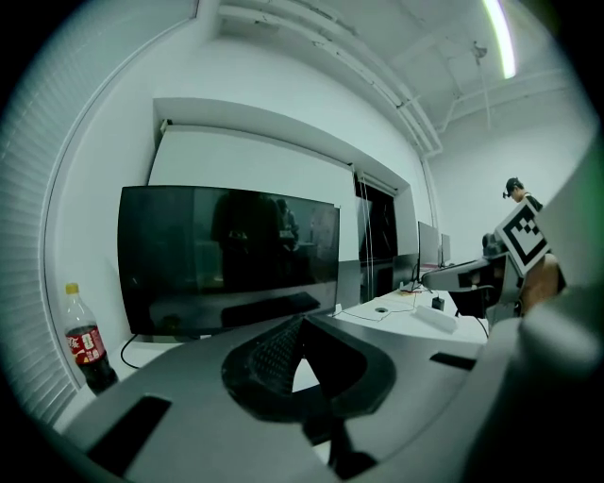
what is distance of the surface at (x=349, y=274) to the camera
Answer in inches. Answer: Somewhere near 26.0 in.
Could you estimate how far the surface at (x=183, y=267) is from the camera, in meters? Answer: 0.278 m from the camera.
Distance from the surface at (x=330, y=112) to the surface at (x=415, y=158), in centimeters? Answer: Somewhere around 199.1 cm.
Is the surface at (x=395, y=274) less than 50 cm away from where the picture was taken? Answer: No
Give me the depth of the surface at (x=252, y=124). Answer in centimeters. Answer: Somewhere near 69.6 cm.
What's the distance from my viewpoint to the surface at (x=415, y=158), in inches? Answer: The depth is 71.5 in.
